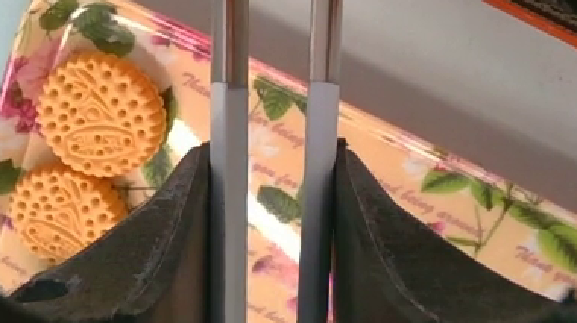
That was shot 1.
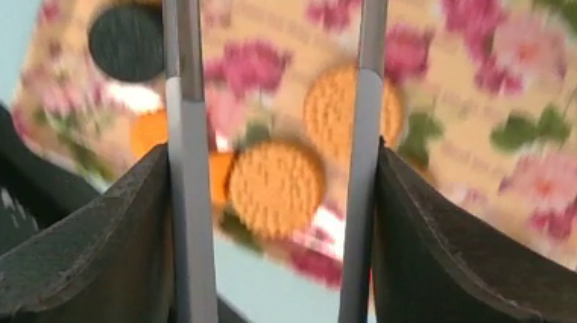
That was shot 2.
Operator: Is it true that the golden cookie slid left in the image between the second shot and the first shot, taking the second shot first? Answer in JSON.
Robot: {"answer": "yes"}
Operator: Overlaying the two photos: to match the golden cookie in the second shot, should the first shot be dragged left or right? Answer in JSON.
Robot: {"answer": "right"}
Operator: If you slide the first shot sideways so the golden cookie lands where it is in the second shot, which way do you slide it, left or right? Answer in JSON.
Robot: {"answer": "right"}
